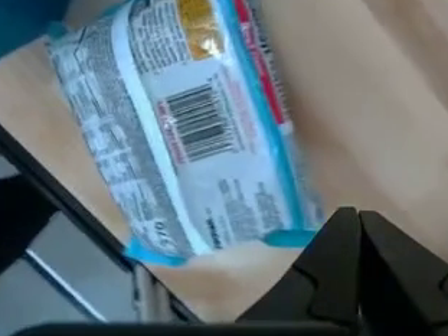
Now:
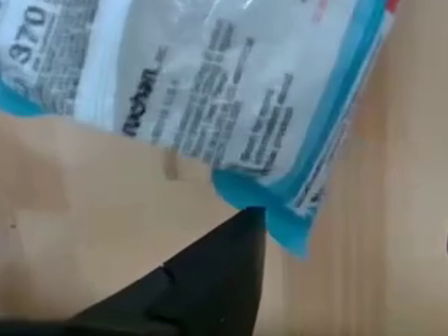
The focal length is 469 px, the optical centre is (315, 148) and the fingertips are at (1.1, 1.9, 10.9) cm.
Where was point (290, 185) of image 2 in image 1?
[297, 221]
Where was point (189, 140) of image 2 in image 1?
[241, 235]
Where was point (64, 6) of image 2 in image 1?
[165, 216]
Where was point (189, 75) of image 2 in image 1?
[223, 211]
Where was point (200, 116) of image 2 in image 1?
[239, 222]
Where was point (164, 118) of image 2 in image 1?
[227, 233]
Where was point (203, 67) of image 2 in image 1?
[226, 204]
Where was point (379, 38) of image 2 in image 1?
[285, 137]
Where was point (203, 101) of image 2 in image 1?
[236, 216]
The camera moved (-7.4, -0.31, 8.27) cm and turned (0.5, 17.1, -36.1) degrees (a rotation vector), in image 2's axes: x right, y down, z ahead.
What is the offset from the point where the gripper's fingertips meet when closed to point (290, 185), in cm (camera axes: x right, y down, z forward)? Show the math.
In image 1: (297, 221)
Lens distortion: small
Corrected for the turn = (297, 221) rotated by (-0.5, -17.1, 36.1) degrees = (115, 159)
Shift in x = 115 - 290 = -175 px
Pixels from centre = 115 - 315 = -200 px
Depth = (focal length * move right - pixels from centre * move ahead) / shift = (469 * (-7.4) - (-200) * 8.27) / (-175) = (-3470.6 - (-1654)) / (-175) = -1816.6 / (-175) = 10.4 cm
Right of the camera = (x - centre x) * depth / focal length = (290 - 315) * 10.4 / 469 = -0.6 cm
Down from the camera = (y - centre y) * depth / focal length = (185 - 148) * 10.4 / 469 = 0.8 cm
Offset = (right, down, depth) - fingertips = (-0.6, 0.8, 10.4) - (1.1, 1.9, 10.9) = (-1.7, -1.1, -0.5) cm
Between the fingers? maybe
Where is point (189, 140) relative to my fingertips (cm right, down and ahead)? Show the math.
In image 1: (241, 235)
Lens distortion: small
Corrected for the turn = (241, 235) rotated by (-0.5, -17.1, 36.1) degrees = (50, 136)
Shift in x = 50 - 189 = -139 px
Pixels from centre = 50 - 315 = -265 px
Depth = (focal length * move right - pixels from centre * move ahead) / shift = (469 * (-7.4) - (-265) * 8.27) / (-139) = (-3470.6 - (-2191.55)) / (-139) = -1279.05 / (-139) = 9.2 cm
Right of the camera = (x - centre x) * depth / focal length = (189 - 315) * 9.2 / 469 = -2.5 cm
Down from the camera = (y - centre y) * depth / focal length = (140 - 148) * 9.2 / 469 = -0.2 cm
Offset = (right, down, depth) - fingertips = (-2.5, -0.2, 9.2) - (1.1, 1.9, 10.9) = (-3.6, -2.1, -1.7) cm
Between the fingers? no
